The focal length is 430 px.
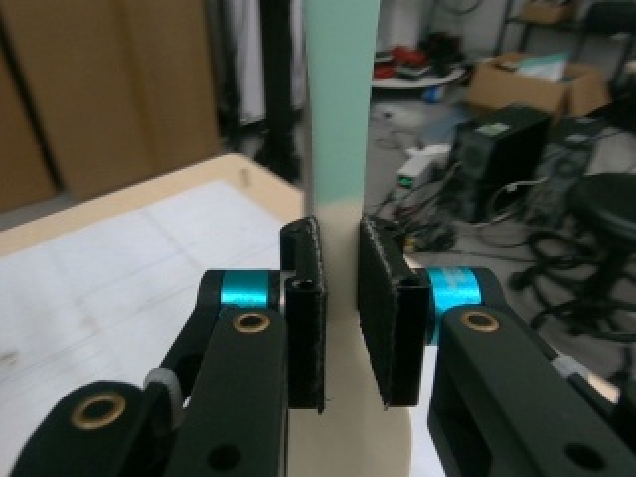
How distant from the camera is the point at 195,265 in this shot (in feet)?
1.652

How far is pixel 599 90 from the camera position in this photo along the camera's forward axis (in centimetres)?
231.3

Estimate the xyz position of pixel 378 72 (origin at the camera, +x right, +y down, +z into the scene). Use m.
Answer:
(0.378, -1.050, 2.750)

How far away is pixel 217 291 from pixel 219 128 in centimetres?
223.8

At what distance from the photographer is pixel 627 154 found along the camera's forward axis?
2.197m

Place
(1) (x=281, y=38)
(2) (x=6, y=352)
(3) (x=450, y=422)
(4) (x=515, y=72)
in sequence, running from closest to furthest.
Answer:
(3) (x=450, y=422) → (2) (x=6, y=352) → (1) (x=281, y=38) → (4) (x=515, y=72)

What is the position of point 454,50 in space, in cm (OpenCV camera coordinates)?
(91.2, -126.7, 295.4)

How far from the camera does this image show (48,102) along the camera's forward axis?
5.170 feet

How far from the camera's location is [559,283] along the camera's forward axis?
4.408ft

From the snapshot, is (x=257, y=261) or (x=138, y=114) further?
(x=138, y=114)

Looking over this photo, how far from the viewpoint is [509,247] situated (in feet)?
5.267

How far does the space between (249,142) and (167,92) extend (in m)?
0.469

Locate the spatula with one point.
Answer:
(340,110)

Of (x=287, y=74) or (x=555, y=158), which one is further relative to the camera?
(x=555, y=158)

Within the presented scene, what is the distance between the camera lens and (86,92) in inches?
64.97

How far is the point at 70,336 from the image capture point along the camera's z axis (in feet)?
1.357

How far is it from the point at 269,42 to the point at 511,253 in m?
1.092

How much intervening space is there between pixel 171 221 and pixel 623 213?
0.924m
